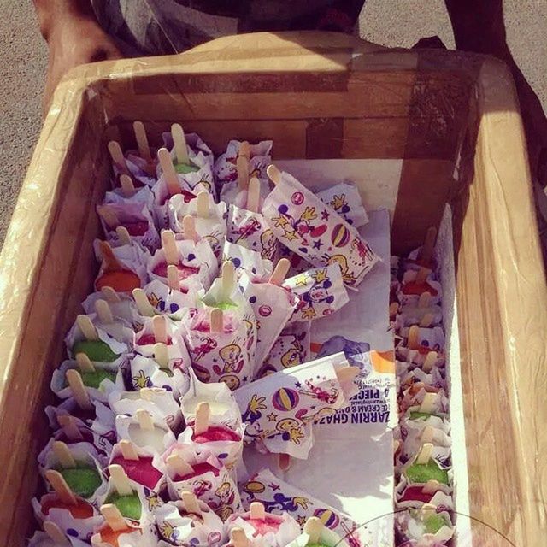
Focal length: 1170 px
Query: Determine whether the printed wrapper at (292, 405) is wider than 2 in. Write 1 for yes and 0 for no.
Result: 1
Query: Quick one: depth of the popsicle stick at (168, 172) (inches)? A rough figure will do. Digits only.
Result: 46
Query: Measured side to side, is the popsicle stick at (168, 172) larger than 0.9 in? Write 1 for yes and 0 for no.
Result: 0
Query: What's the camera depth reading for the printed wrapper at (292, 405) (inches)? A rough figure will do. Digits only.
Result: 43
